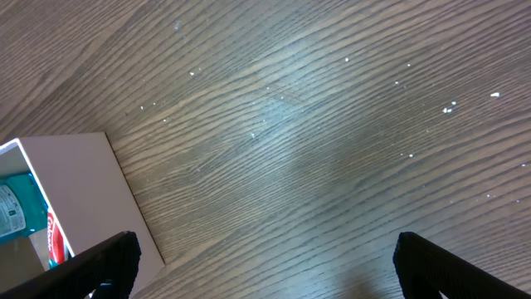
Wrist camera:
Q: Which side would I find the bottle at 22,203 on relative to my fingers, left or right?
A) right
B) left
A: B) left
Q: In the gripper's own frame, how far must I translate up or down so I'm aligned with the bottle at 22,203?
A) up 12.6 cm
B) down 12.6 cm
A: B) down 12.6 cm
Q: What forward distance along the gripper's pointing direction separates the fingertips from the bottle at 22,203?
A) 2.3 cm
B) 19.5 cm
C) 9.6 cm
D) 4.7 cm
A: B) 19.5 cm
